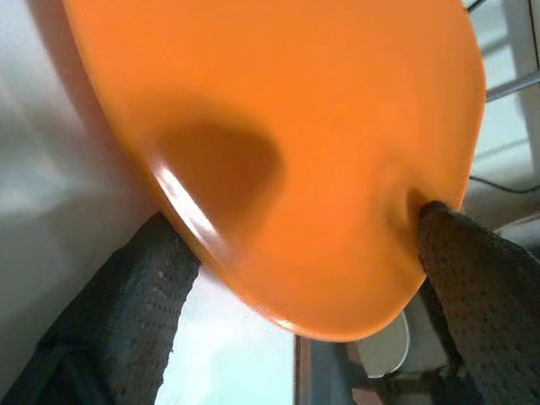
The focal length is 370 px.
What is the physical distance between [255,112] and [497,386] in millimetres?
80

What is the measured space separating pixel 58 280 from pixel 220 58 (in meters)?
0.065

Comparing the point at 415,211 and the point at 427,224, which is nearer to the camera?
the point at 427,224

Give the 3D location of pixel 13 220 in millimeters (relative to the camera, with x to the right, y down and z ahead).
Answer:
(-54, 4, 76)

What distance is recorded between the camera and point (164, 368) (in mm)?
75

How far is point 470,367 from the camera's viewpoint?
7.2 cm

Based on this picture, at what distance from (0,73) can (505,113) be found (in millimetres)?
641

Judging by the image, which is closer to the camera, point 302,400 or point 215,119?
point 215,119

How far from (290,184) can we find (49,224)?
0.059 m

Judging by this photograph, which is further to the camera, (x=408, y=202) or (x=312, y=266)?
(x=408, y=202)

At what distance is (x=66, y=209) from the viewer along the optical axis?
8.3 centimetres

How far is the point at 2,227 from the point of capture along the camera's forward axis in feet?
0.244

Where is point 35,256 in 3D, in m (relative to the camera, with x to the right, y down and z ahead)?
(-0.050, 0.012, 0.077)

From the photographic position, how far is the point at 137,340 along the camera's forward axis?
2.54 inches

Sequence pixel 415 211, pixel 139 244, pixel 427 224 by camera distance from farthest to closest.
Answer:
pixel 415 211
pixel 427 224
pixel 139 244

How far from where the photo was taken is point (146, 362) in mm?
67

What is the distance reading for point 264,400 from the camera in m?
0.126

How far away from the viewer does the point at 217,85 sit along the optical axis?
9.0cm

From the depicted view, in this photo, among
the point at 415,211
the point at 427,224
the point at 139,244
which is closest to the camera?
the point at 139,244

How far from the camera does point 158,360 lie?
0.072m

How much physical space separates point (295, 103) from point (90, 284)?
0.238 feet

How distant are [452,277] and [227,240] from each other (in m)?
0.052

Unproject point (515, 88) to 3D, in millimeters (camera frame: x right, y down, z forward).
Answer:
(308, -143, 447)
